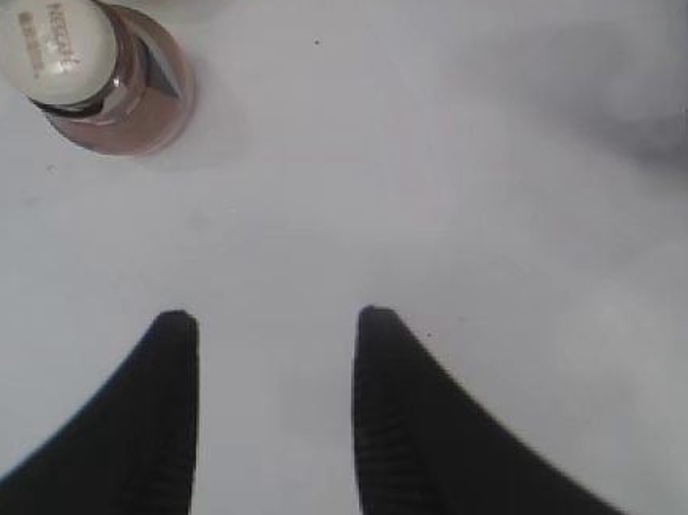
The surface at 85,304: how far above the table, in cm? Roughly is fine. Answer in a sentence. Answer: Relative to the table, the height of the surface at 85,304 is 0 cm.
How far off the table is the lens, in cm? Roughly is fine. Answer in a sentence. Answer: The lens's height over the table is 37 cm.
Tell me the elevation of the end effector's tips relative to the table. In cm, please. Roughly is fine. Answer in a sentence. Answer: To bring its tips level with the table, the hand must descend 25 cm.
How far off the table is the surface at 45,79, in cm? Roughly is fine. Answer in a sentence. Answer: Relative to the table, the height of the surface at 45,79 is 17 cm.
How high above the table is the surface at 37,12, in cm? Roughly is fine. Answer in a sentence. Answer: The surface at 37,12 is 17 cm above the table.
